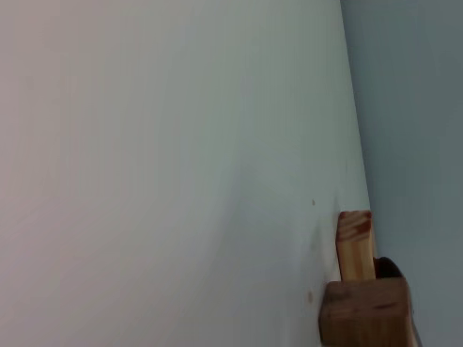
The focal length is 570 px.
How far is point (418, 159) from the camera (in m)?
0.501
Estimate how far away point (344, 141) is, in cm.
36.7
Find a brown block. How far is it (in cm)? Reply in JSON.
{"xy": [363, 313], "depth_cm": 19.7}
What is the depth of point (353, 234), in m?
0.267
